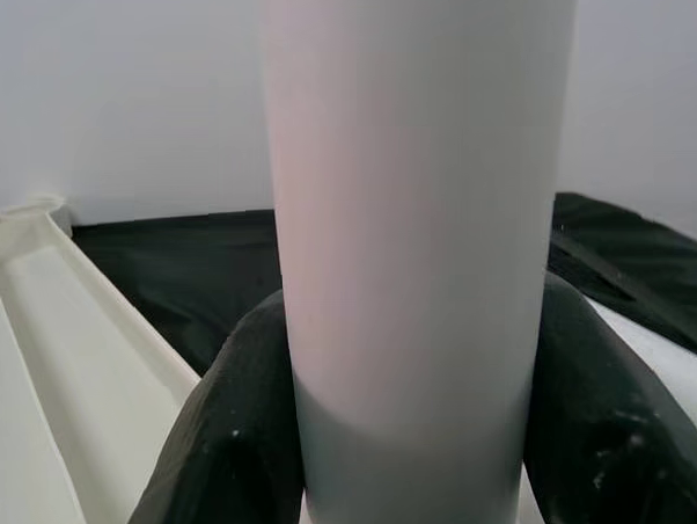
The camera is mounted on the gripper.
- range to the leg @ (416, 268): 5.4 cm
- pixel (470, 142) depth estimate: 5.2 cm
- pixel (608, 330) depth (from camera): 6.5 cm
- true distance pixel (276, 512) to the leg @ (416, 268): 3.6 cm
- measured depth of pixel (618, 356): 6.1 cm
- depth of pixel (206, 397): 6.2 cm
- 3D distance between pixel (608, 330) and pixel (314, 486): 4.8 cm
